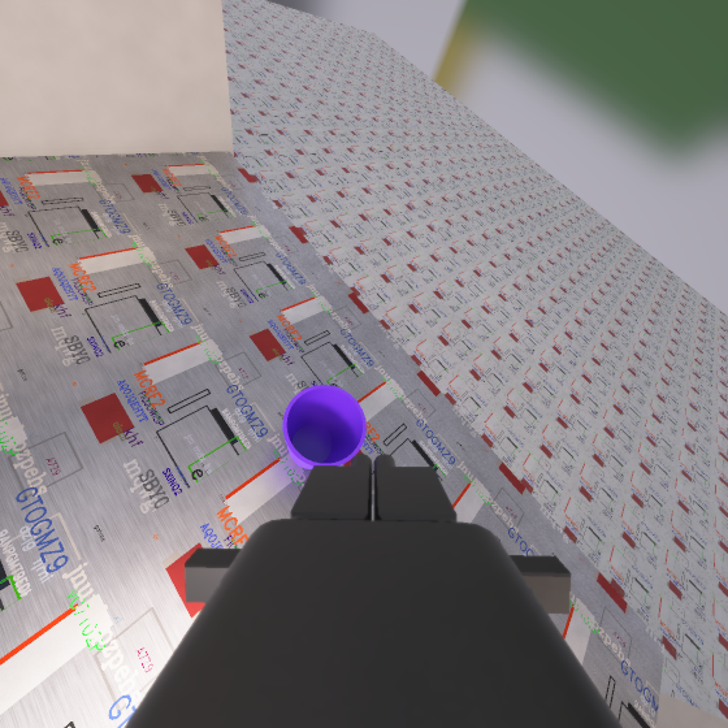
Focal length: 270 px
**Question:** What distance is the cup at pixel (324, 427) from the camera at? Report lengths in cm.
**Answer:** 28.1 cm

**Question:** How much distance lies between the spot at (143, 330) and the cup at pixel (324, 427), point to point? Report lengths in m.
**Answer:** 0.213 m

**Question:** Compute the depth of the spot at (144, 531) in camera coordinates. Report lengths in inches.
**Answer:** 8.1 in

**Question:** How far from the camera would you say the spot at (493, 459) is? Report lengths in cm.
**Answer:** 33.6 cm

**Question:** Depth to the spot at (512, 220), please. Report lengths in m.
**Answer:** 2.279 m

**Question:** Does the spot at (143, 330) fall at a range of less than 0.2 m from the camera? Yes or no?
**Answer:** no

